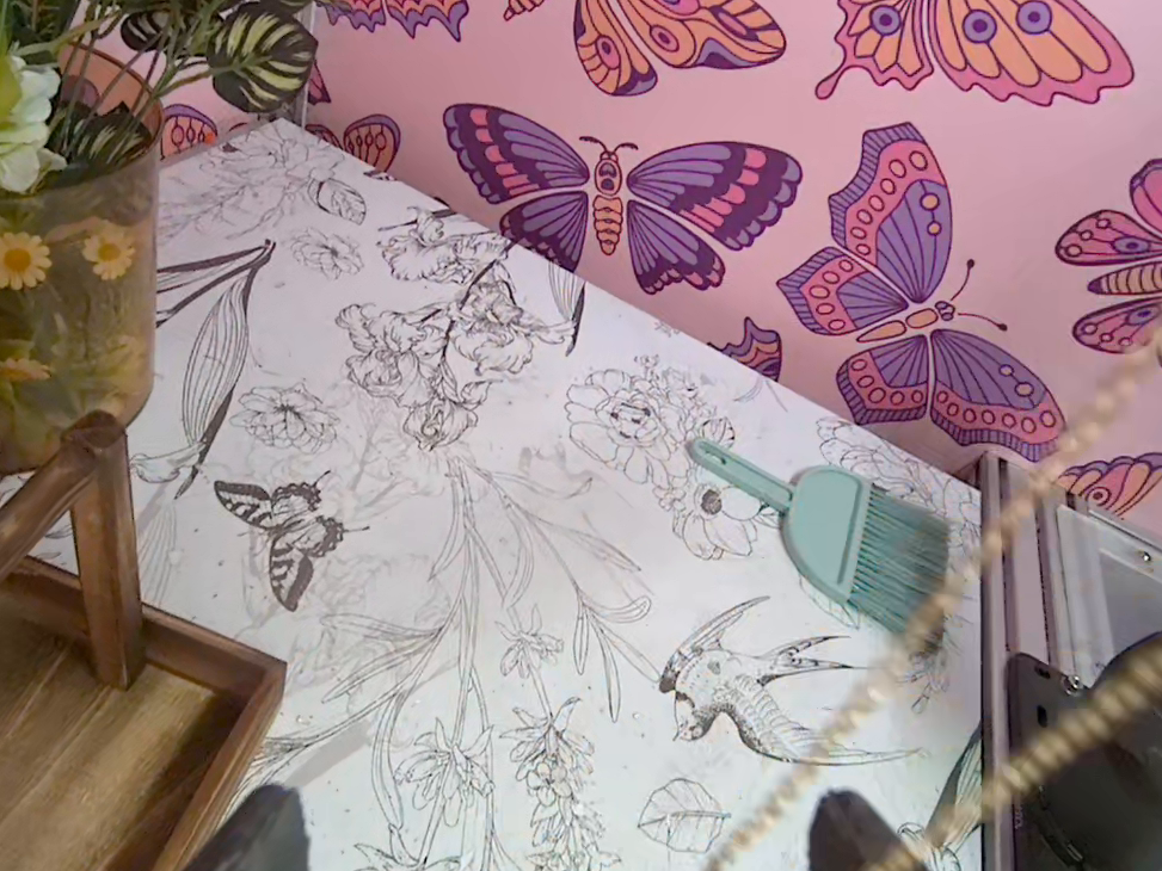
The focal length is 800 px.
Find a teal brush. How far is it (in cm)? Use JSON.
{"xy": [866, 539], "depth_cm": 56.6}
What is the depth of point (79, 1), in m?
0.44
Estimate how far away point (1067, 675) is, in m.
0.52
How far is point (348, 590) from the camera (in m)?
0.44
